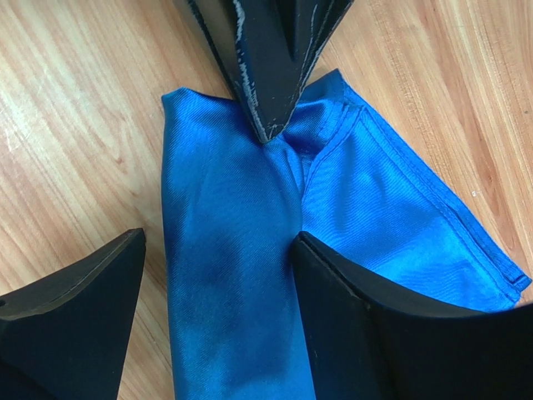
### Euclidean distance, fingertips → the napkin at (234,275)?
It measures 1.7 centimeters.

